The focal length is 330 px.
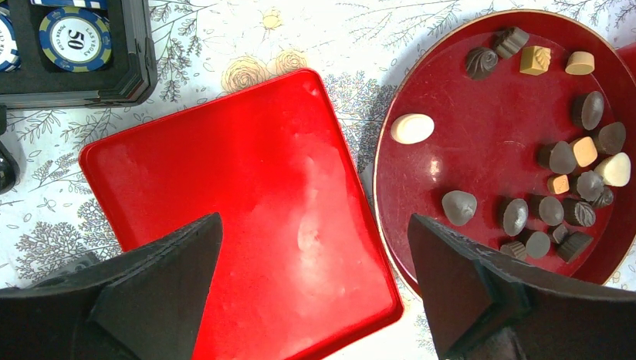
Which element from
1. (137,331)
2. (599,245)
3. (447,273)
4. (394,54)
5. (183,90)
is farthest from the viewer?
(599,245)

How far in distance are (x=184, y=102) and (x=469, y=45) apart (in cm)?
26.0

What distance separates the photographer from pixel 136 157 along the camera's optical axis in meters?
0.266

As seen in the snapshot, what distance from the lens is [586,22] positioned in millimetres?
335

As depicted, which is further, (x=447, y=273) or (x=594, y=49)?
(x=594, y=49)

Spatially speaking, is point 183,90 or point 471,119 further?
point 471,119

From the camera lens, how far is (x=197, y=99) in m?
0.272

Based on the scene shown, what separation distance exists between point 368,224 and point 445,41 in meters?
0.175

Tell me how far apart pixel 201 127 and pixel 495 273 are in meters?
0.248

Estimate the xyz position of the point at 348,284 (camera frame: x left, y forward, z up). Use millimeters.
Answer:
(-29, 310, -98)

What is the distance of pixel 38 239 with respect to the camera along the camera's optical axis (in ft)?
0.847

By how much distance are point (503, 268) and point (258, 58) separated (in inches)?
9.86

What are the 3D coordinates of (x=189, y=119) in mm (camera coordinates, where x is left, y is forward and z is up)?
(105, 271, 49)

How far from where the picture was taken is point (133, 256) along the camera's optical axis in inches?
3.68

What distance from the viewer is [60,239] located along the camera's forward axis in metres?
0.261

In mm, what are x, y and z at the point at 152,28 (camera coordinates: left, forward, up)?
(131, 261, 120)

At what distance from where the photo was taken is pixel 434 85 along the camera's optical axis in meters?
0.306

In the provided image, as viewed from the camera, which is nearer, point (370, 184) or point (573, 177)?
point (370, 184)

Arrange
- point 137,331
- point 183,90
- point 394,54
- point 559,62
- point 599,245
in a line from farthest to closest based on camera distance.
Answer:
point 599,245, point 559,62, point 394,54, point 183,90, point 137,331

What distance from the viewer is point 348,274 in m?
0.309

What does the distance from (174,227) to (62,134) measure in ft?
0.360

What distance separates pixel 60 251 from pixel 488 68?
0.394 meters

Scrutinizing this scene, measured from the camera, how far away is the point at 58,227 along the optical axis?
0.260 metres
